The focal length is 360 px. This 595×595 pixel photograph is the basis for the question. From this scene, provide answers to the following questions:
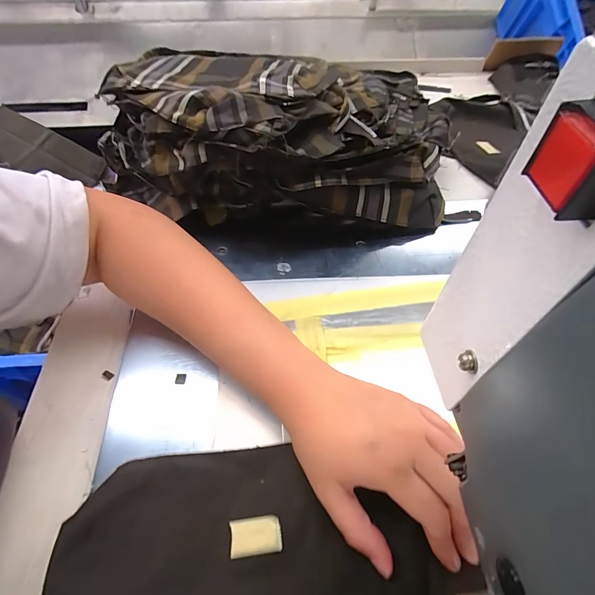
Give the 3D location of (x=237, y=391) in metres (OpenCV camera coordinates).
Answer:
(-0.048, 0.076, 0.288)

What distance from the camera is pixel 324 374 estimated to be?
9.97 inches

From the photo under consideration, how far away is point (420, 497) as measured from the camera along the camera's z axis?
0.670 feet

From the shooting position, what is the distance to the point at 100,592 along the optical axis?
0.194 meters

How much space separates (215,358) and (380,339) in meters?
0.142

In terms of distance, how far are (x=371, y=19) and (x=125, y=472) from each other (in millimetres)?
1114

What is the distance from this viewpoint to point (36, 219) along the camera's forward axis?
0.804 ft

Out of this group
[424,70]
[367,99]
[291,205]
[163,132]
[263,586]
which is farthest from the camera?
[424,70]

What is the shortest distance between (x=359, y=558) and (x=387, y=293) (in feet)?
0.689

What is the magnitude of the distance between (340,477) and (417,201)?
0.934 ft

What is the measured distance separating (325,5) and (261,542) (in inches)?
46.01

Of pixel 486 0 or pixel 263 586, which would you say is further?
pixel 486 0

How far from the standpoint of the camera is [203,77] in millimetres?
379

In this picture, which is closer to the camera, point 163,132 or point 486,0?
point 163,132

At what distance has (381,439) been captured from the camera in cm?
21.5

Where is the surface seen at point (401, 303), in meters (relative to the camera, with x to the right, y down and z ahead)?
(0.098, 0.005, 0.334)

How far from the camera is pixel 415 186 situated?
381 millimetres

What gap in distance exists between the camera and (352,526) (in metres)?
0.216

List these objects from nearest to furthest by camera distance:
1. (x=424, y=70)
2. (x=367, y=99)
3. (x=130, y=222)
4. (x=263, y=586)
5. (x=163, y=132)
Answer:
1. (x=263, y=586)
2. (x=130, y=222)
3. (x=163, y=132)
4. (x=367, y=99)
5. (x=424, y=70)

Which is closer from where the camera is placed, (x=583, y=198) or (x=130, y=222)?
(x=583, y=198)

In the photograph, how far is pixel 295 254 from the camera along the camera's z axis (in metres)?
0.379

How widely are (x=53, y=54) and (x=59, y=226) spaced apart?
937 mm

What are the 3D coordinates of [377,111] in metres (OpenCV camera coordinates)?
(0.081, -0.187, 0.358)
